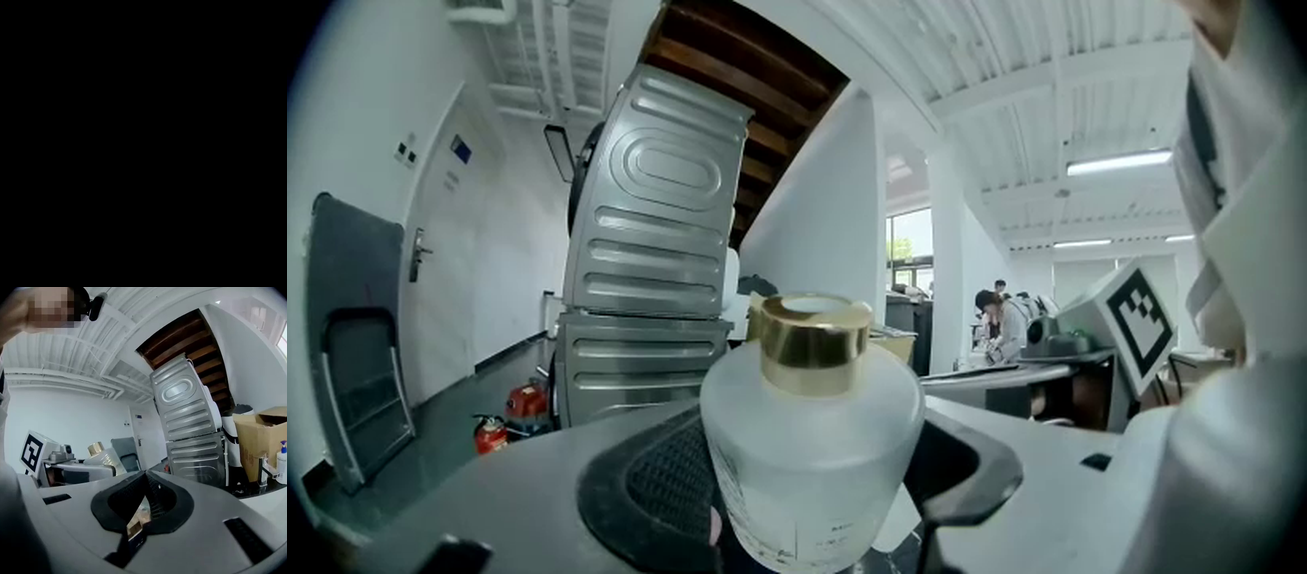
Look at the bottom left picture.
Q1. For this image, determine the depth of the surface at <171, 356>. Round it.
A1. approximately 1.1 meters

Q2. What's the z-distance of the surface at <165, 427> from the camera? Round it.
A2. approximately 0.8 meters

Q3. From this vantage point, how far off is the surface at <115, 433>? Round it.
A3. approximately 2.0 meters

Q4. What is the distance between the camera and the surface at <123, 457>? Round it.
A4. approximately 1.8 meters

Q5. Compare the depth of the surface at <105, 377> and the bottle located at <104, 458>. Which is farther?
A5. the surface at <105, 377>

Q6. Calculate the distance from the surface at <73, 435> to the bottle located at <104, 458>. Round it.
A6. approximately 1.7 meters

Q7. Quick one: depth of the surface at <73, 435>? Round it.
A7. approximately 1.3 meters

